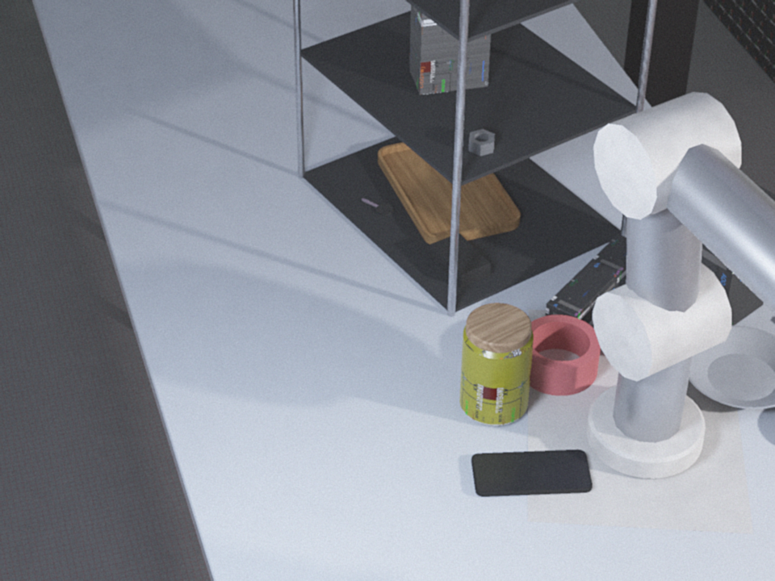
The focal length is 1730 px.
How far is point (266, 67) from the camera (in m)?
2.79
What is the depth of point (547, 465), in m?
2.11
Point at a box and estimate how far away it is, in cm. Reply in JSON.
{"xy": [467, 261], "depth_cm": 237.6}
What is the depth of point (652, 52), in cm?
392.5
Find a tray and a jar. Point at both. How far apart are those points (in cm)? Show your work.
Tray: pixel (435, 198), depth ≈ 251.8 cm
Jar: pixel (496, 364), depth ≈ 209.8 cm
Offset across the image ≈ 23.3 cm
Depth offset = 251.8 − 209.8 = 42.0 cm
Straight-line distance = √(offset across the image² + depth offset²) = √(23.3² + 42.0²) = 48.0 cm
